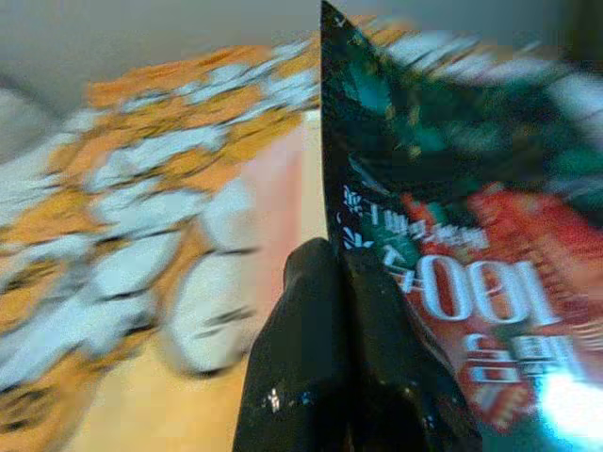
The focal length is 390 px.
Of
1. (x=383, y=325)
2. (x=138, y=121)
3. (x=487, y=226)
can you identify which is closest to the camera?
(x=383, y=325)

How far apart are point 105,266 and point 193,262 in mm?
106

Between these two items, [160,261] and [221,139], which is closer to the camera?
[160,261]

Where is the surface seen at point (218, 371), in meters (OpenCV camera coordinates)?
(-0.062, 0.099, 0.271)

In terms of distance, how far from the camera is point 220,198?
435 millimetres

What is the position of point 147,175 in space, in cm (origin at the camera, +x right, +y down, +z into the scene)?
(-23.0, -8.0, 55.4)

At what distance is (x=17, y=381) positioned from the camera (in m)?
0.307

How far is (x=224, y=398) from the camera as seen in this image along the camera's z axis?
0.255 meters

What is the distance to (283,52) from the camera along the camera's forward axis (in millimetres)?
868

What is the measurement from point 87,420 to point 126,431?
3.6cm

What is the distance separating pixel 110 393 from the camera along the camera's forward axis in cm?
27.9

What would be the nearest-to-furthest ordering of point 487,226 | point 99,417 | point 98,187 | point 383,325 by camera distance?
point 383,325 < point 487,226 < point 99,417 < point 98,187

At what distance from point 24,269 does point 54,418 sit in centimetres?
24.2

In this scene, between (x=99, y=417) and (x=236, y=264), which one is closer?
(x=99, y=417)

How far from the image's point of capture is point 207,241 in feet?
1.251

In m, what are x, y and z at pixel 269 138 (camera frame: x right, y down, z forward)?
(-0.051, -0.128, 0.534)

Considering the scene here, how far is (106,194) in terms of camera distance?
543mm

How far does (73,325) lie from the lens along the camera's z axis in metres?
0.338

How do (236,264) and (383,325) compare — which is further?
(236,264)

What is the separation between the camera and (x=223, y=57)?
0.933 metres

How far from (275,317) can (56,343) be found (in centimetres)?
33.9

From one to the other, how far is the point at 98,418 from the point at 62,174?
1.789ft

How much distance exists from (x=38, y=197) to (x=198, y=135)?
0.907 ft
